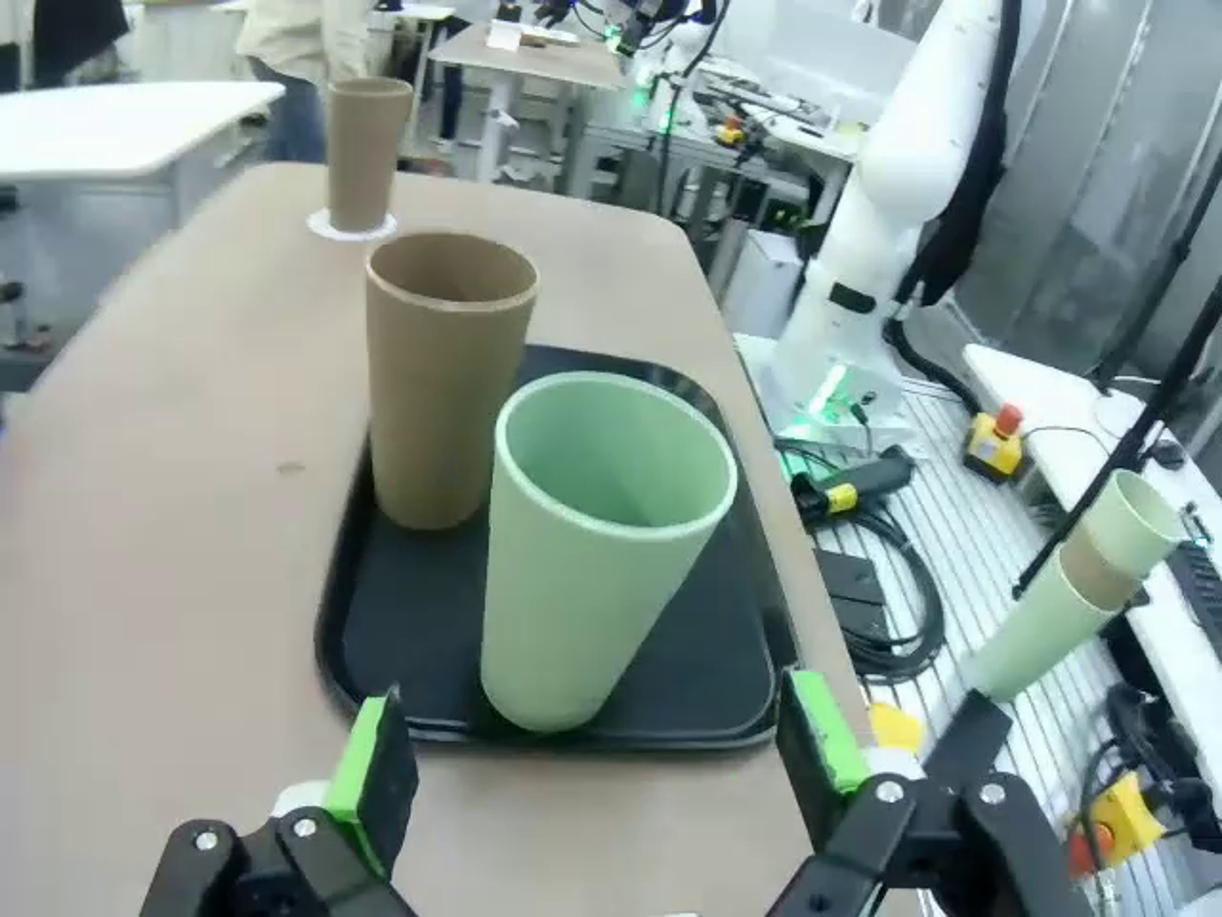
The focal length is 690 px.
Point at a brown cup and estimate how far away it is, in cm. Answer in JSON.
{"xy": [443, 373], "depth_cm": 30.6}
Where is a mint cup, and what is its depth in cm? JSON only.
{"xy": [602, 545], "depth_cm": 20.9}
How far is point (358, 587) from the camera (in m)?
0.352
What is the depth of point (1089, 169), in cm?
223.3
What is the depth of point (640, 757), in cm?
32.1
